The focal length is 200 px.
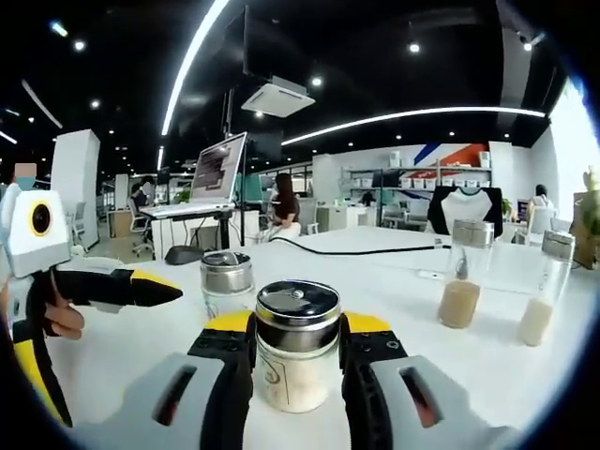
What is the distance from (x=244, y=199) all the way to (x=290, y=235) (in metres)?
0.68

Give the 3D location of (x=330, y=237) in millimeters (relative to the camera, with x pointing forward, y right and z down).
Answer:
(735, 122, 49)

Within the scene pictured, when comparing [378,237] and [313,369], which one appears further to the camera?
[378,237]

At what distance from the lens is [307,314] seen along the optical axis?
84 mm

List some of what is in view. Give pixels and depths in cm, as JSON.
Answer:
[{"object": "seasoning bottle", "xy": [296, 349], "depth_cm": 8.1}]

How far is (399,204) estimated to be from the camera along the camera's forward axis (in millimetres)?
4487

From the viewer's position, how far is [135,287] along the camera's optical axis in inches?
4.51

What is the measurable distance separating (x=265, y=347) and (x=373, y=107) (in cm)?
444.2

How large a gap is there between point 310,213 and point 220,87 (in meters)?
2.17

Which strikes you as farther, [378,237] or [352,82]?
[352,82]

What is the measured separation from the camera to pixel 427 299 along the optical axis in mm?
229

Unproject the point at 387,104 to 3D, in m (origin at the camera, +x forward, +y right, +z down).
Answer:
(3.163, 1.816, -2.430)

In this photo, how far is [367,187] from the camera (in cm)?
511.3

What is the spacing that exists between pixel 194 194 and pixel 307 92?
325.9 cm

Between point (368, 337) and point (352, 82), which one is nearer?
point (368, 337)

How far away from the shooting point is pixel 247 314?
0.10 m

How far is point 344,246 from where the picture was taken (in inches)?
23.22

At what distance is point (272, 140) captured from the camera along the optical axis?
1.80 m
